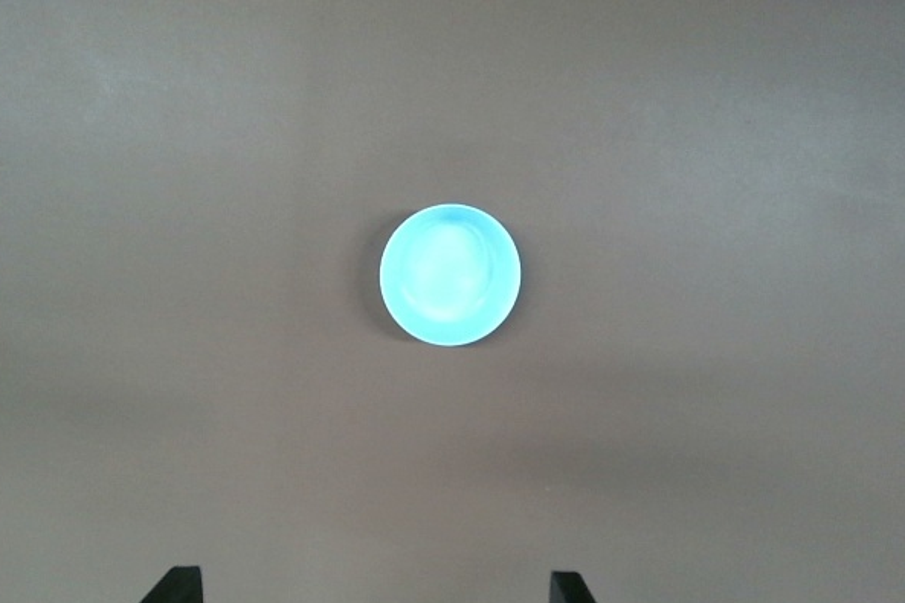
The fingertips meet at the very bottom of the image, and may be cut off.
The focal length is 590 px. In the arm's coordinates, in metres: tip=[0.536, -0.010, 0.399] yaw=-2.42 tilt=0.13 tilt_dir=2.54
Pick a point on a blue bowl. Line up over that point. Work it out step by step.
Blue bowl: pixel (452, 267)
Where the gripper would land: (390, 329)
Offset right in the picture ≈ 0.057 m
Offset up in the picture ≈ 0.056 m
Picture right, in the arm's axes = (cos(yaw), sin(yaw)) = (cos(-2.42), sin(-2.42)) = (-0.751, -0.661)
Picture up, in the arm's axes = (-sin(yaw), cos(yaw)) = (0.661, -0.751)
Move = offset right * picture right + offset up * picture up = 0.057 * (-0.751, -0.661) + 0.056 * (0.661, -0.751) = (-0.006, -0.080) m
Goal = tip + move = (0.536, -0.010) + (-0.006, -0.080) = (0.530, -0.090) m
Distance to move = sqrt((-0.006)^2 + (-0.080)^2) = 0.080 m
Already lined up (within 0.02 m)? 0.080 >= 0.02, so no
